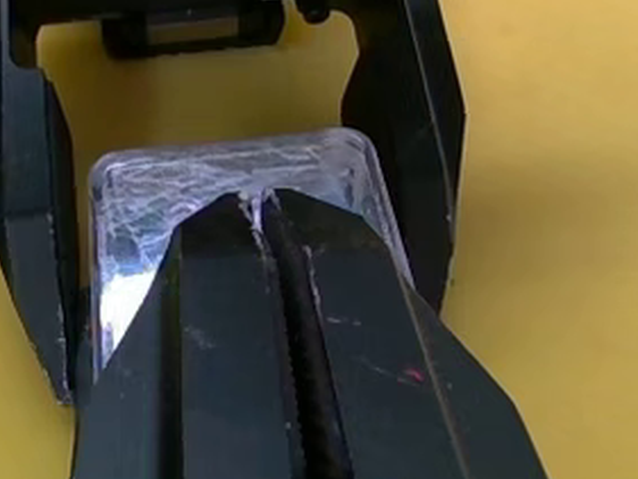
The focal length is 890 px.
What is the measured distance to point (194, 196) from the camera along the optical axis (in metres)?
0.12

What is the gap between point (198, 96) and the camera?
0.592ft

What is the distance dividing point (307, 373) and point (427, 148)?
82 millimetres

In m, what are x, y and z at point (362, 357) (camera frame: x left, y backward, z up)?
(-0.003, -0.069, -0.009)

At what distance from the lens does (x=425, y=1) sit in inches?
6.01

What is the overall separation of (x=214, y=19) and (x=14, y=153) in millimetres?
59

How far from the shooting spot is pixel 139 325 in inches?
2.88

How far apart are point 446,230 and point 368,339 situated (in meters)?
0.07

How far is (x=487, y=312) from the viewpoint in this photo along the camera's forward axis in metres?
0.15

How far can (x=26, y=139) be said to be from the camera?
13.3 cm

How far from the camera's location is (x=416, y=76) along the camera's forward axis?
0.484 feet

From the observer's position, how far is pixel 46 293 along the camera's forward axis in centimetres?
12.9

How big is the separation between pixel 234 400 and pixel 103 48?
0.14m

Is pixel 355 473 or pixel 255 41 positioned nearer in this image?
pixel 355 473

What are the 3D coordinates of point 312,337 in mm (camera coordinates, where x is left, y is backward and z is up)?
(1, -71, -7)

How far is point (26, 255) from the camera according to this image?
0.423 ft

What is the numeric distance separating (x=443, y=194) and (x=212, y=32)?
0.07 metres

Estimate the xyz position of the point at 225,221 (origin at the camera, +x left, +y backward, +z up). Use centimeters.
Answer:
(0.9, -8.6, 0.2)
